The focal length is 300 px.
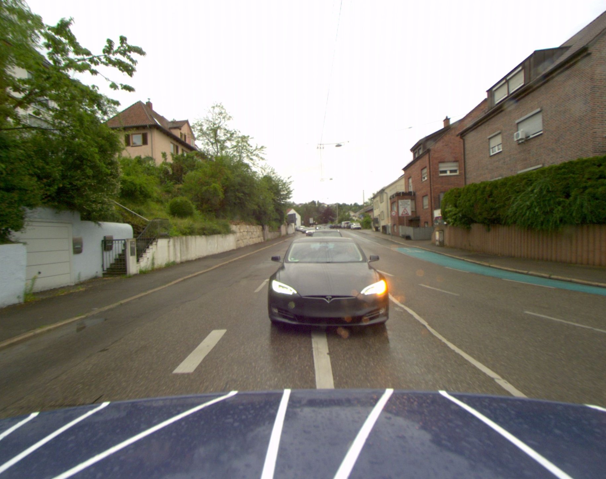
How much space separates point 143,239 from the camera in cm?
1456

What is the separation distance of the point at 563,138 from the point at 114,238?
67.4 feet

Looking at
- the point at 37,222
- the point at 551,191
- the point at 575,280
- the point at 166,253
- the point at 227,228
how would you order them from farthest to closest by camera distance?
the point at 227,228 > the point at 166,253 > the point at 551,191 > the point at 575,280 > the point at 37,222

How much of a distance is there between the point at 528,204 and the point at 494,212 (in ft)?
6.58

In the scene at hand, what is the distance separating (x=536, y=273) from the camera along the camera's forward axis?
11.4m

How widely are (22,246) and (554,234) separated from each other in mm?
18736

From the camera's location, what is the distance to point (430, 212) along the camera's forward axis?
30.6 meters

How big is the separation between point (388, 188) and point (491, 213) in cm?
3057

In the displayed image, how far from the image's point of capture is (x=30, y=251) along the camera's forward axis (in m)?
8.47

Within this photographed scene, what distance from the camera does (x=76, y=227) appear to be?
33.8ft

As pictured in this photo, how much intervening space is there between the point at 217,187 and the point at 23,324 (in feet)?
53.0

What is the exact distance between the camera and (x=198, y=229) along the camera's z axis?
17.7 metres

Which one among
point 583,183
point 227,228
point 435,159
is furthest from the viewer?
point 435,159

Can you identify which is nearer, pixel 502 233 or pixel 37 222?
pixel 37 222

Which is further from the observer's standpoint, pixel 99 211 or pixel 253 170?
pixel 253 170

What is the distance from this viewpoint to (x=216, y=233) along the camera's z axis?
20.8 metres

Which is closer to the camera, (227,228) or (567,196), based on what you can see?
(567,196)

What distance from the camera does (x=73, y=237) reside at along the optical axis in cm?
1019

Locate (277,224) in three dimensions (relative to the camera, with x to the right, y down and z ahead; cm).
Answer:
(-433, -231, 4793)

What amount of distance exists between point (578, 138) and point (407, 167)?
2424 centimetres

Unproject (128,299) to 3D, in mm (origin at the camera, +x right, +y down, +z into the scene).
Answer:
(-4879, 1669, 8118)

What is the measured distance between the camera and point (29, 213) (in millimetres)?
8625

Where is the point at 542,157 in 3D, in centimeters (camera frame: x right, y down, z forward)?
(1212, -417, 1610)
